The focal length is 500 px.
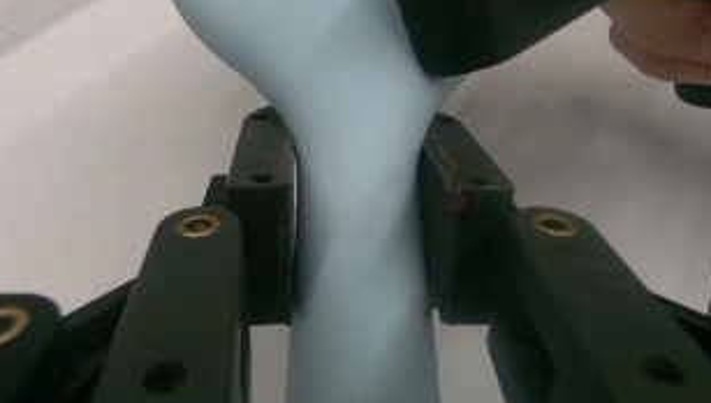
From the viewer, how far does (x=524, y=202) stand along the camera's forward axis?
183mm

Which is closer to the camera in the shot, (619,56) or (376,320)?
(376,320)

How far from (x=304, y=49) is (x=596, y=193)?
149mm

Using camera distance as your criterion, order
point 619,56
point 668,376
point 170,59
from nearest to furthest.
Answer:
point 668,376 → point 170,59 → point 619,56

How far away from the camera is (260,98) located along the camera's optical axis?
197 millimetres

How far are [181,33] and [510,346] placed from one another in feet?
0.639

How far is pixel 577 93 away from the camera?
8.57 inches

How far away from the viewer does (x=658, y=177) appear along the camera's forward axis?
0.196 meters

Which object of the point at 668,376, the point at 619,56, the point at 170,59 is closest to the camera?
the point at 668,376

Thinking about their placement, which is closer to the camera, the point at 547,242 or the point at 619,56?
the point at 547,242

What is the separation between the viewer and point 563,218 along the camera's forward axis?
0.082 m

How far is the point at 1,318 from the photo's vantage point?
0.192 ft

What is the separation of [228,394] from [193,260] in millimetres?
24

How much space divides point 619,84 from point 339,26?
0.628 ft

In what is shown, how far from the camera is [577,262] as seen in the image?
0.230 ft

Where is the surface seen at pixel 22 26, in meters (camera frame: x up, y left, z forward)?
(0.076, 0.146, 0.206)

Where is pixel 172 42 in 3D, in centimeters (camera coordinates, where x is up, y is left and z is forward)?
(6.9, 7.9, 21.0)

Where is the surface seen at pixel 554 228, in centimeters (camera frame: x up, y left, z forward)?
(-0.4, -3.1, 8.1)

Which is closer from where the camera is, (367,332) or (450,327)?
(367,332)

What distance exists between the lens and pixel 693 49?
6.00 inches

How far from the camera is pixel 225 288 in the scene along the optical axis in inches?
2.45

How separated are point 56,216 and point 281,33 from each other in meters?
0.126

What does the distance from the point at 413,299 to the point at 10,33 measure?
0.214 meters
